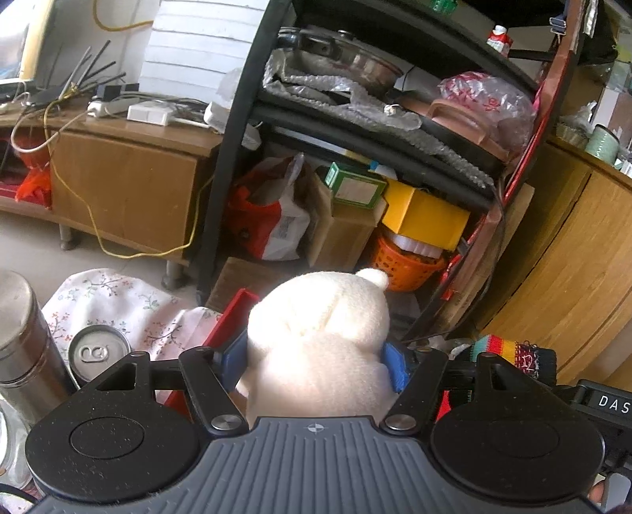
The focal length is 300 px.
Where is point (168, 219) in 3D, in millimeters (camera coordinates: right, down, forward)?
(-307, -100, 560)

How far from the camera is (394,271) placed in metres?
0.767

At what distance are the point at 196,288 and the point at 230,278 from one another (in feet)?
0.859

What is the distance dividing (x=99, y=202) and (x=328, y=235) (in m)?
0.550

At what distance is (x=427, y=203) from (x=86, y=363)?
65.4 cm

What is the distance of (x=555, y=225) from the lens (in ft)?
1.942

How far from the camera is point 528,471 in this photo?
36mm

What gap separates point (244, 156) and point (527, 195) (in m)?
0.640

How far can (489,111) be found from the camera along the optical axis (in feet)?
1.341

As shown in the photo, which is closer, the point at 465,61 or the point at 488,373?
the point at 488,373

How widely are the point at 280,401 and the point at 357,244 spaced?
0.654 metres

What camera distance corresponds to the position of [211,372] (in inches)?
3.26

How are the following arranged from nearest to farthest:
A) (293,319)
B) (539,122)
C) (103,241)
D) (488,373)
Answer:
(488,373) → (293,319) → (539,122) → (103,241)

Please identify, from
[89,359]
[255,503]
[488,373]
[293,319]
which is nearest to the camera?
[255,503]

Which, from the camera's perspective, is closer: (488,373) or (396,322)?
(488,373)

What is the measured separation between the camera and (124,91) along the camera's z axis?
518 mm

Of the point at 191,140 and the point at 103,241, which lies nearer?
the point at 191,140

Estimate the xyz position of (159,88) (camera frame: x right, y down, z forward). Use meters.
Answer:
(-0.458, -0.525, 0.664)

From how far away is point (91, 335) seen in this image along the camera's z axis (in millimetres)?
173

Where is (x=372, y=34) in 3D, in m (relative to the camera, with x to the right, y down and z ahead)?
(0.148, -0.607, 0.583)

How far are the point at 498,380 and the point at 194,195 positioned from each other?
22.86 inches

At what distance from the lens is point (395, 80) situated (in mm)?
489

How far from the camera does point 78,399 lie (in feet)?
0.180
